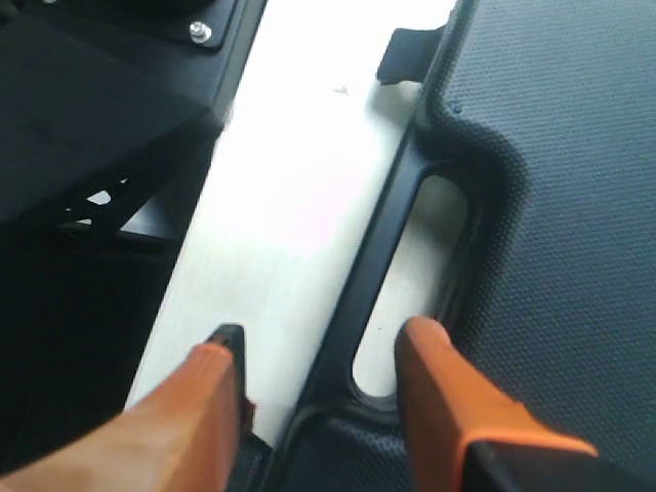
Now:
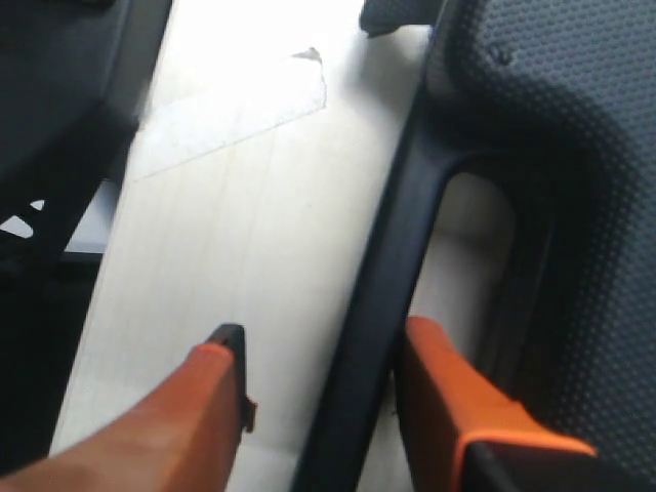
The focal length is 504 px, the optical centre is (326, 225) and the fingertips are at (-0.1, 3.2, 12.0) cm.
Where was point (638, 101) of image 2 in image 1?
[529, 139]
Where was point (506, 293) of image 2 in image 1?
[456, 255]
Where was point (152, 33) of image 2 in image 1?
[239, 67]
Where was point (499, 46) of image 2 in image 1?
[455, 103]
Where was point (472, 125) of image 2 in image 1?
[439, 146]
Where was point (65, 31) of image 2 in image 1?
[187, 63]
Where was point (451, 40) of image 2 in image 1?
[429, 97]
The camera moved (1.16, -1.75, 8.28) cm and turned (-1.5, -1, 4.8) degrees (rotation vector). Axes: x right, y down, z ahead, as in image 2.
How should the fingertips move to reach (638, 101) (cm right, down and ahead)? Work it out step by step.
Match in image 1: (529, 139)
Lens distortion: small
Corrected for the turn = (529, 139) rotated by (1.5, 1, -4.8) degrees = (532, 107)
Parallax in x = 532 - 638 = -106 px
Pixels from centre = 532 - 326 = 206 px
Depth = (focal length · move right - pixels from centre · move ahead) / parallax = (504 · 1.16 - 206 · 8.28) / (-106) = (584.64 - 1705.68) / (-106) = -1121.04 / (-106) = 10.6 cm
Right of the camera = (x - centre x) · depth / focal length = (638 - 326) · 10.6 / 504 = 6.6 cm
Down from the camera = (y - centre y) · depth / focal length = (101 - 225) · 10.6 / 504 = -2.6 cm
From the fingertips = (right, down, depth) - fingertips = (6.6, -2.6, 10.6) - (-0.1, 3.2, 12.0) = (6.7, -5.8, -1.4) cm
Between the fingers? no
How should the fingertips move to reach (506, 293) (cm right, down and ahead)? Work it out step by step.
Match in image 1: (456, 255)
Lens distortion: small
Corrected for the turn = (456, 255) rotated by (1.5, 1, -4.8) degrees = (467, 231)
Parallax in y = 231 - 293 = -62 px
Pixels from centre = 231 - 225 = 6 px
Depth = (focal length · move down - pixels from centre · move ahead) / parallax = (504 · (-1.75) - 6 · 8.28) / (-62) = (-882 - 49.68) / (-62) = -931.68 / (-62) = 15.0 cm
Right of the camera = (x - centre x) · depth / focal length = (506 - 326) · 15.0 / 504 = 5.4 cm
Down from the camera = (y - centre y) · depth / focal length = (293 - 225) · 15.0 / 504 = 2.0 cm
From the fingertips = (right, down, depth) - fingertips = (5.4, 2.0, 15.0) - (-0.1, 3.2, 12.0) = (5.5, -1.2, 3.0) cm
Between the fingers? no
